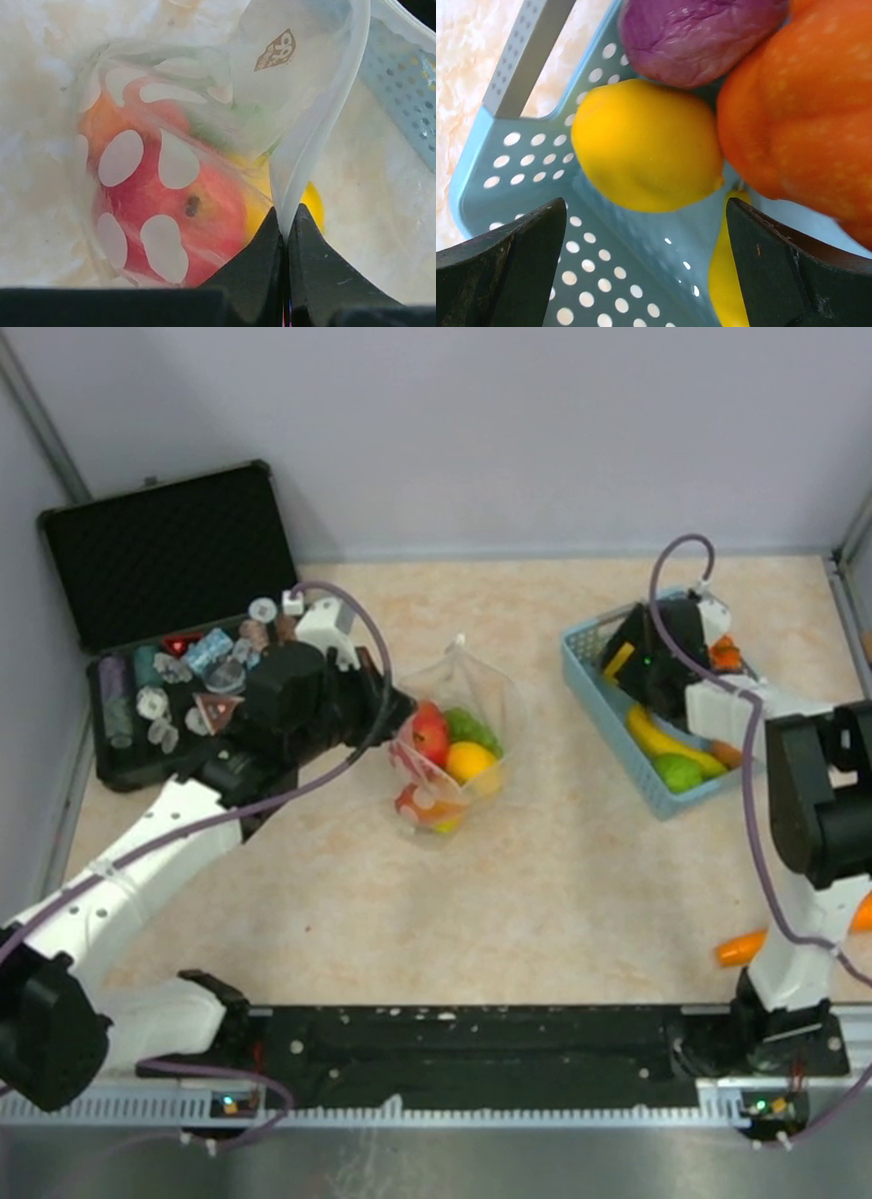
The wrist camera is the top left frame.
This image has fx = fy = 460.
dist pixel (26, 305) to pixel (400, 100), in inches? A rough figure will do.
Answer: About 17 inches apart.
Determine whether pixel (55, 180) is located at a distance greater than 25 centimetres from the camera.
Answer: Yes.
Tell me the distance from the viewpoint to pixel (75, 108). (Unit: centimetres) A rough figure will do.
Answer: That's 35 centimetres.
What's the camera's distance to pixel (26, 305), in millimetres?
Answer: It's about 37 millimetres away.
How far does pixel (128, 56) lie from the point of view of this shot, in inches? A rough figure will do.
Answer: Depth: 14 inches.
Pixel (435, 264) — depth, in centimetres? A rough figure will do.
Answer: Pixel (435, 264) sits about 44 centimetres away.
